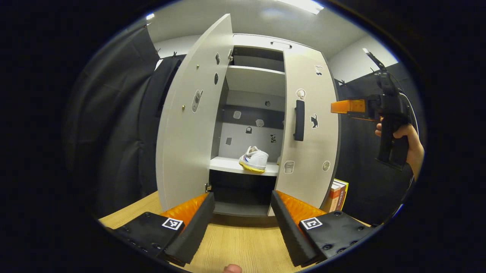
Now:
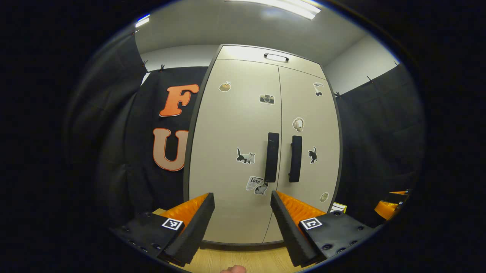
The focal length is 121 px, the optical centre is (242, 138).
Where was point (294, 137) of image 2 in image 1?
[297, 101]
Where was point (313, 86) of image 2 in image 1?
[314, 67]
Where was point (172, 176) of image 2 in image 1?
hidden
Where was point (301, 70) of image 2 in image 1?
[303, 55]
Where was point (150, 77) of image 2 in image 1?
[163, 63]
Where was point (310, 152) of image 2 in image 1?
[312, 118]
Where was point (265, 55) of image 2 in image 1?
[271, 42]
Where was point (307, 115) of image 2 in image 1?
[308, 89]
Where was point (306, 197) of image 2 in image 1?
[310, 160]
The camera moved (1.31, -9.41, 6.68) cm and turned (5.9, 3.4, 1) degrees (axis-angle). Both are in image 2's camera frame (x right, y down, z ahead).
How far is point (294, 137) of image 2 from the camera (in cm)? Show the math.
In image 1: (297, 101)
Lens distortion: too large to triangulate
Depth by eye ≈ 31.5 cm
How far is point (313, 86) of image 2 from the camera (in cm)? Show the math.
In image 1: (314, 67)
Lens distortion: too large to triangulate
Depth by eye ≈ 39.4 cm
